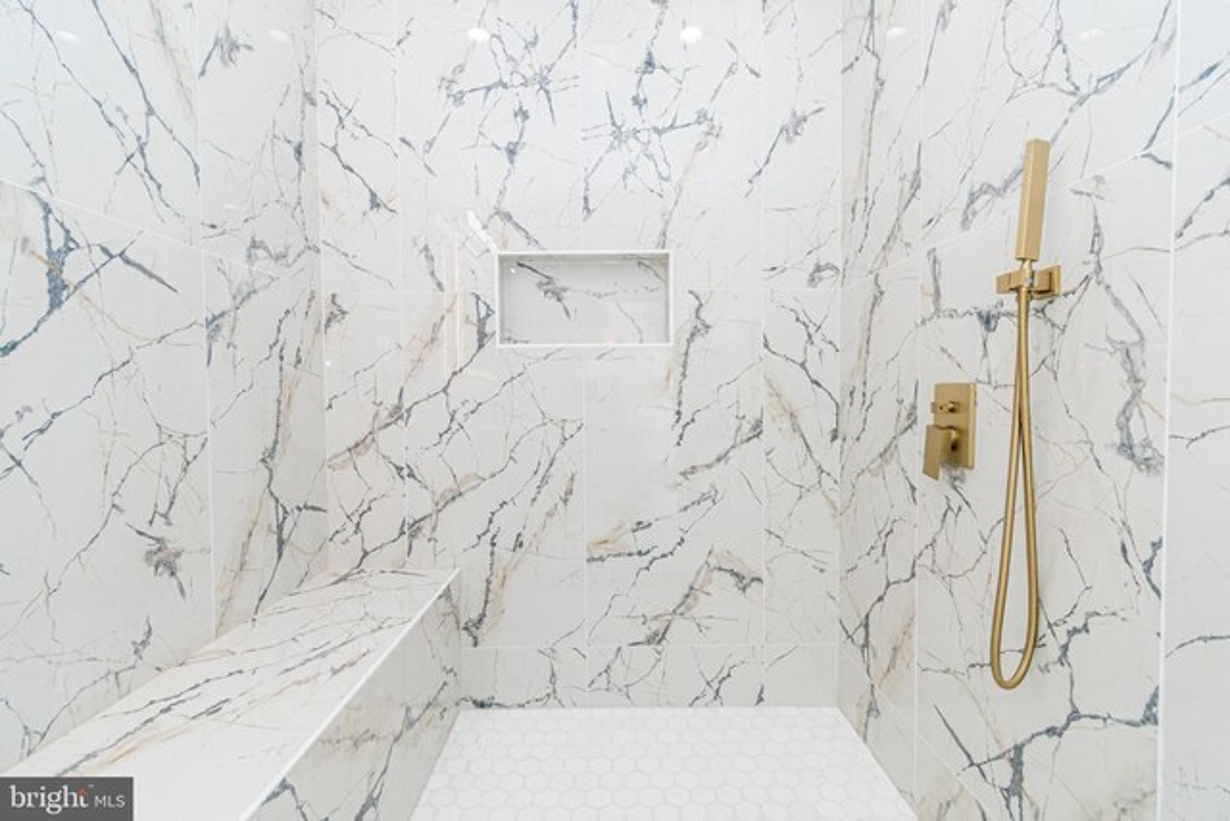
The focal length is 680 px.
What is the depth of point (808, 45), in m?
1.895
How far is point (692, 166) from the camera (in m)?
1.906
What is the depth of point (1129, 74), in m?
1.000
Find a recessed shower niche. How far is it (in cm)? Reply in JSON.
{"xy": [583, 298], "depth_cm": 198.7}
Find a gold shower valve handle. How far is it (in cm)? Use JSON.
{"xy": [950, 427], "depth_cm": 138.2}
